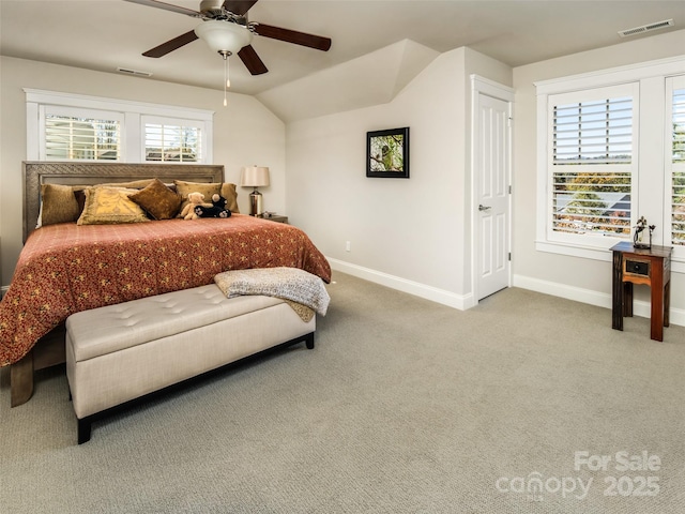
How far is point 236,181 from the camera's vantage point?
5.67 metres

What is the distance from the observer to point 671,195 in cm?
335

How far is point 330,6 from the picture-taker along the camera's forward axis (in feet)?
9.30

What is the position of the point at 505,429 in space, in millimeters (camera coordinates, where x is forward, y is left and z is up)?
(1988, -804, -852)

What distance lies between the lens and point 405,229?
439 centimetres

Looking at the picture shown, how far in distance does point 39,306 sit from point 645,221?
4456mm

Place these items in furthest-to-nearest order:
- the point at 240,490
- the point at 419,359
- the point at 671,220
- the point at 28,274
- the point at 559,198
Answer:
the point at 559,198
the point at 671,220
the point at 419,359
the point at 28,274
the point at 240,490

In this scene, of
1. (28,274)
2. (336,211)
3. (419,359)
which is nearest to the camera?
(28,274)

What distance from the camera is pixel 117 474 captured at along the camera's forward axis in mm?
1704

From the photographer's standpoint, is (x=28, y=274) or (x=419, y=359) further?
(x=419, y=359)

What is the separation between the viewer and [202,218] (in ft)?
13.0

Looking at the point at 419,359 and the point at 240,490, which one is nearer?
the point at 240,490

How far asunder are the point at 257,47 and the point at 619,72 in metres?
3.20

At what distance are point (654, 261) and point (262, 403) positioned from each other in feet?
9.78

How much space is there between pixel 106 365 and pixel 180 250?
1023 mm

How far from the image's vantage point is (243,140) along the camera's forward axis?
18.6 feet

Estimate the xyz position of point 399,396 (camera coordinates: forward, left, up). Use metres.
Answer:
(2.31, -0.33, -0.80)

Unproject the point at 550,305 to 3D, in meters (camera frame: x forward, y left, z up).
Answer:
(3.89, -2.01, -0.47)

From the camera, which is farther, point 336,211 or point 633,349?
point 336,211

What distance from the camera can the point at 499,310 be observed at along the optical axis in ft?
12.5

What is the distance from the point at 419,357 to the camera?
9.23 feet

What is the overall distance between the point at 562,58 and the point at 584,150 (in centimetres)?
92

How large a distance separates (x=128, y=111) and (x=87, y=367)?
3.80 meters
